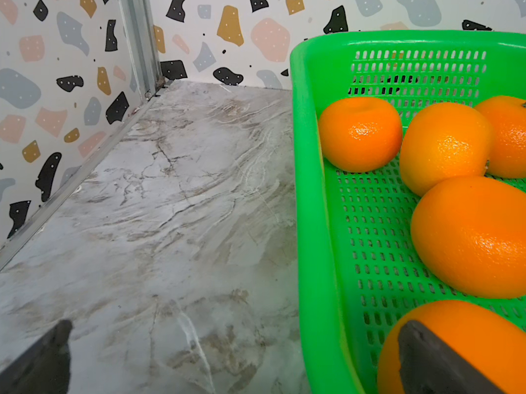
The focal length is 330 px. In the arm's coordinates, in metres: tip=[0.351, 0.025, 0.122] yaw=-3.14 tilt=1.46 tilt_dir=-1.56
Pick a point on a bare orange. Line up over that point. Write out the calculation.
Bare orange: pixel (358, 124)
Spot straight below the gripper: below the picture
Error right in the picture: about 0.106 m
Error up in the picture: about 0.200 m
Picture right, in the arm's axes = (cos(yaw), sin(yaw)) = (cos(-3.14), sin(-3.14)) = (-1.000, -0.002)
Picture up, in the arm's axes = (-sin(yaw), cos(yaw)) = (0.002, -1.000)
Move = error right * picture right + error up * picture up = 0.106 * (-1.000, -0.002) + 0.200 * (0.002, -1.000) = (-0.106, -0.200) m
Goal = tip + move = (0.351, 0.025) + (-0.106, -0.200) = (0.245, -0.175) m
Length of the move = sqrt((-0.106)^2 + (-0.200)^2) = 0.226 m
Lined up before moving (within 0.02 m)? 0.226 >= 0.02, so no
